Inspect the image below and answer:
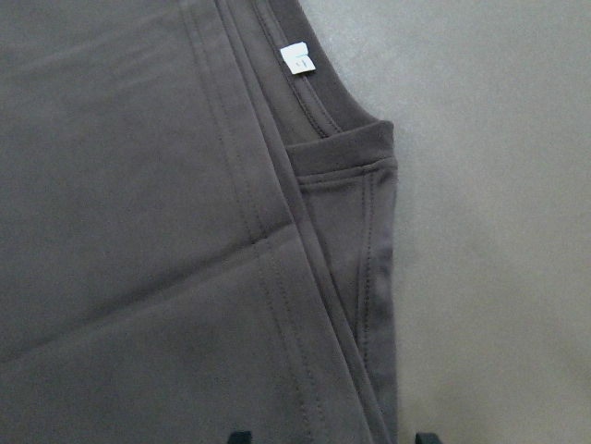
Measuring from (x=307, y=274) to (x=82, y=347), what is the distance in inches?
3.96

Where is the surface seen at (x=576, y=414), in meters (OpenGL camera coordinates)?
(0.100, -0.069, -0.151)

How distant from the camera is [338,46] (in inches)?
8.66

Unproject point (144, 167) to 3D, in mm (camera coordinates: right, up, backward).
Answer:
(-74, 26, -208)

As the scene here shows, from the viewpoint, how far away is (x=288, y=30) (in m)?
0.225

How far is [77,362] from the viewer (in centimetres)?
18.0

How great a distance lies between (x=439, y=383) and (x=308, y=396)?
0.049 meters

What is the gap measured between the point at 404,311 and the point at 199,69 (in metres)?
0.158

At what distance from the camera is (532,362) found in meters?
0.159

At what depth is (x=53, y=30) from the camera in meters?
0.249

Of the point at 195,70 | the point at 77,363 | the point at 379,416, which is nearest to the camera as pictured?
the point at 379,416

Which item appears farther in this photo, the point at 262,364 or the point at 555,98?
the point at 555,98

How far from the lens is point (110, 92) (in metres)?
0.227

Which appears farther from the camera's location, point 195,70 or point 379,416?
point 195,70

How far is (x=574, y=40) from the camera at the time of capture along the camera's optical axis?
0.666 ft

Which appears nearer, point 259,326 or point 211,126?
point 259,326

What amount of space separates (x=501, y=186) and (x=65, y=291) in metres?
0.198

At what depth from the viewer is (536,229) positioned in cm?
17.5

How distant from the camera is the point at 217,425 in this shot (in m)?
0.165

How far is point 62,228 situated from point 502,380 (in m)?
0.201

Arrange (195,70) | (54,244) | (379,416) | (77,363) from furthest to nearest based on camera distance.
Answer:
(195,70), (54,244), (77,363), (379,416)

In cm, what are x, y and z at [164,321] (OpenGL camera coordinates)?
(-5.6, -4.3, -18.1)

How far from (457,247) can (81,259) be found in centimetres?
16.6
